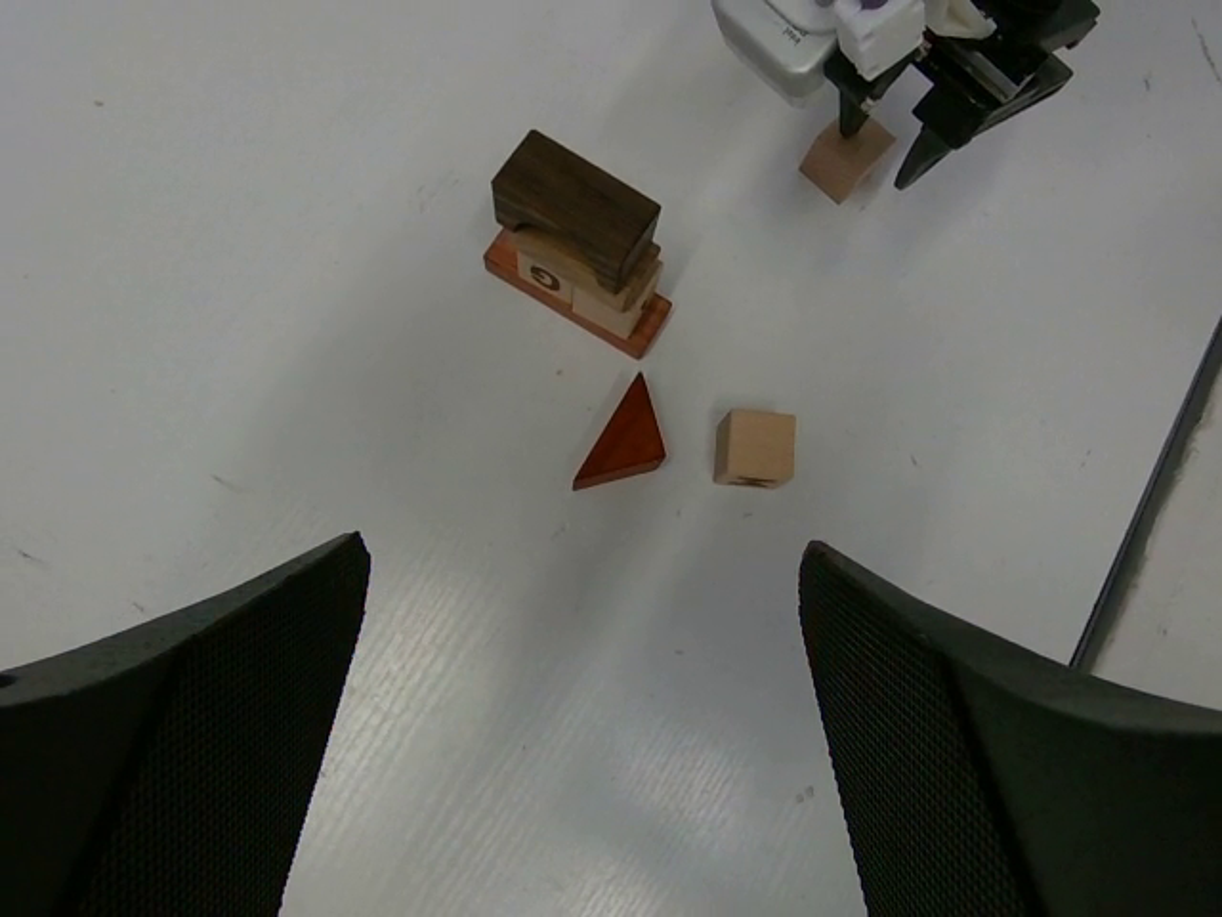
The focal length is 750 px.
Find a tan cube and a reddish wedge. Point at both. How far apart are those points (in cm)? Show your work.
Tan cube: at (755, 447), depth ≈ 33.0 cm
Reddish wedge: at (621, 438), depth ≈ 32.8 cm
Gap in the image plane ≈ 5.9 cm
Depth gap = 33.0 - 32.8 = 0.2 cm
Total distance = √(gap in the image plane² + depth gap²) = √(5.9² + 0.2²) = 5.9 cm
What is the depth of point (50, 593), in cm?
32.3
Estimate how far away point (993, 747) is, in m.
0.073
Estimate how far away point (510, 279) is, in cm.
36.2
